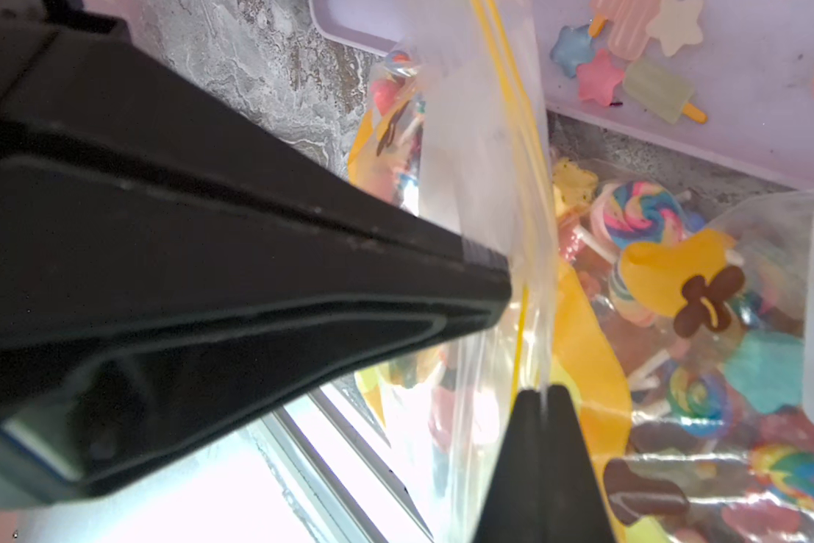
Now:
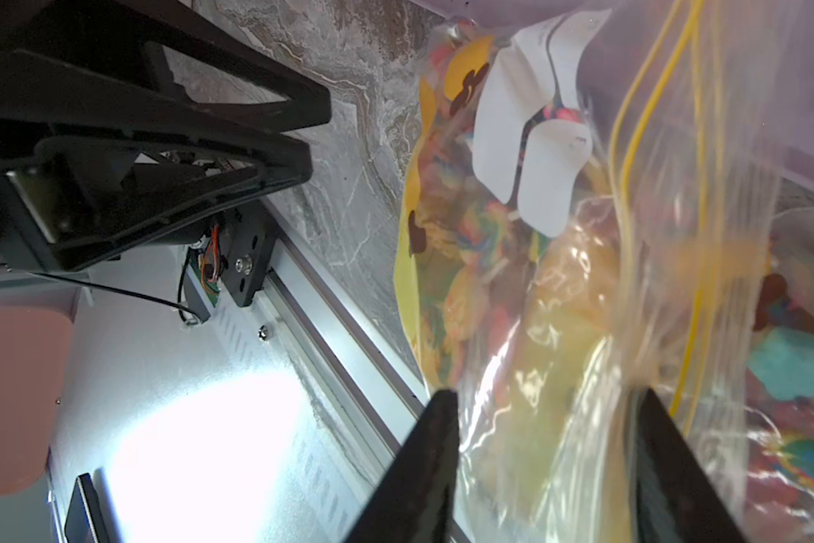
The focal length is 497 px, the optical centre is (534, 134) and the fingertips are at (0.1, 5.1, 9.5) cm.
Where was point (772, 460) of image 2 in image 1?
[762, 481]
